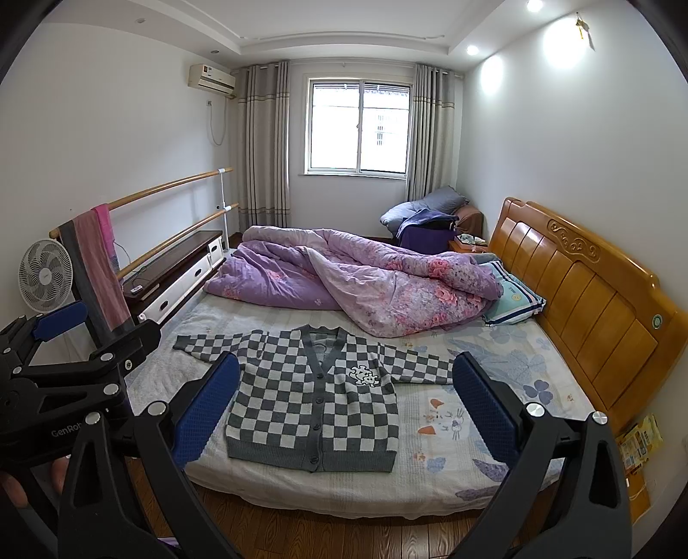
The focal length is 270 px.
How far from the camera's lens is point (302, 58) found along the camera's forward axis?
255.7 cm

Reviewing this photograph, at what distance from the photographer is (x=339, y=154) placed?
339.3 cm

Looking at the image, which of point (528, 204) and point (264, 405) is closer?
point (264, 405)

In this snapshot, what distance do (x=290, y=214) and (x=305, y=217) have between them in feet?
0.726

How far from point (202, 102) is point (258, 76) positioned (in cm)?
90.6

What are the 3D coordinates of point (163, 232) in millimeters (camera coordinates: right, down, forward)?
(-1799, -479, 2179)

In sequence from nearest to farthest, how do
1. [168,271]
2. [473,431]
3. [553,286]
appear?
[473,431] < [553,286] < [168,271]

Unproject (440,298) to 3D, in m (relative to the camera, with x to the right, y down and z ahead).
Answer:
(0.470, 0.089, 1.214)

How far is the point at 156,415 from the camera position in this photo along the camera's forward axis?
7.6 cm

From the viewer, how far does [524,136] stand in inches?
59.04

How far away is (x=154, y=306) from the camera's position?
65.02 inches

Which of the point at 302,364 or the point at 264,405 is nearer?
the point at 264,405

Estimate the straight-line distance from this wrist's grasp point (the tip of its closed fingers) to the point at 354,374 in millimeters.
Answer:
888

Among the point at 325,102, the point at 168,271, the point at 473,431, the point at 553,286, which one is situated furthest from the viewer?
the point at 325,102

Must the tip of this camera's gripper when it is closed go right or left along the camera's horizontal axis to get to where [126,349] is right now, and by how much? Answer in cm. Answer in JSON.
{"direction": "left", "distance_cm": 11.0}

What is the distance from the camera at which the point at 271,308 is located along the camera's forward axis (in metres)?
1.338

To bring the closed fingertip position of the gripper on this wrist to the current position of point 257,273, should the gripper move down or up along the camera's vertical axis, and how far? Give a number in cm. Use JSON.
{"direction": "up", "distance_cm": 7.7}

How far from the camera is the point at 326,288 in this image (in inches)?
54.45

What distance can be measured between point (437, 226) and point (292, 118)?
242.0 cm

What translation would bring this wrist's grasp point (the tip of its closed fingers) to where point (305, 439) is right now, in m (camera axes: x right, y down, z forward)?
(-0.114, 0.447, 0.563)

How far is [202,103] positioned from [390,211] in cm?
274.7

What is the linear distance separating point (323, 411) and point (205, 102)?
3465 mm

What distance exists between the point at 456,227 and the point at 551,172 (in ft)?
4.296

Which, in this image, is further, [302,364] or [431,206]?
[431,206]

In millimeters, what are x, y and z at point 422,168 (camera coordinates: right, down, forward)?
(1060, -1478, 3161)

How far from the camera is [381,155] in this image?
3.323 m

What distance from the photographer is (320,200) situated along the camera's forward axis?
139.24 inches
